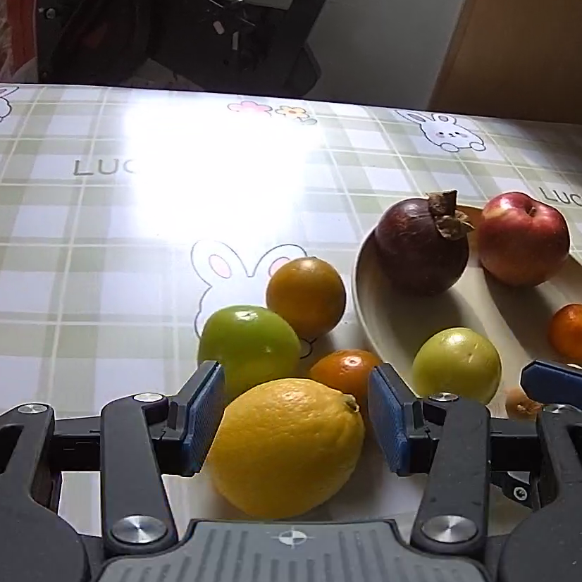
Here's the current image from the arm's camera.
In the camera image, which way should you move to go from the small tangerine at pixel (576, 331) toward the dark purple fruit at pixel (421, 250), right or left?
left
Suppose the dark purple fruit at pixel (421, 250) and the lemon traded spots. Would the dark purple fruit at pixel (421, 250) then be farther from the camera than the lemon?
no
In photo terms, if a rope tied to the dark purple fruit at pixel (421, 250) is pulled leftwards, does the dark purple fruit at pixel (421, 250) move toward the centre or away from the centre?
toward the centre
If you cut the photo vertically between the lemon and the small tangerine at pixel (576, 331), would the small tangerine at pixel (576, 331) be on the right-hand piece?
yes
If the green apple at pixel (249, 349)'s image x-coordinate (increasing rightward) were mistakenly reported using the yellow-green apple at pixel (456, 366)'s, would the value be too small or too large?
too large
Does the dark purple fruit at pixel (421, 250) miss out on being the less distant of it and the lemon from the lens?
yes
